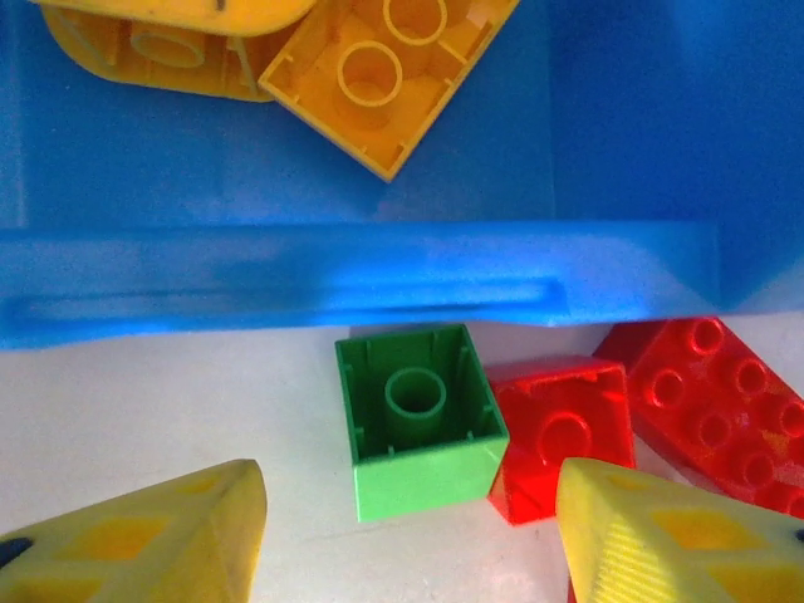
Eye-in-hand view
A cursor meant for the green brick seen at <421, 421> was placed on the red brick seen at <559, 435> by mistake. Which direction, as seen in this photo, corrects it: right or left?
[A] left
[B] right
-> A
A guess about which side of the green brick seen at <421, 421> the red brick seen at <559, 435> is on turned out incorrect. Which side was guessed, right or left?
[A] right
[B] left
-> B
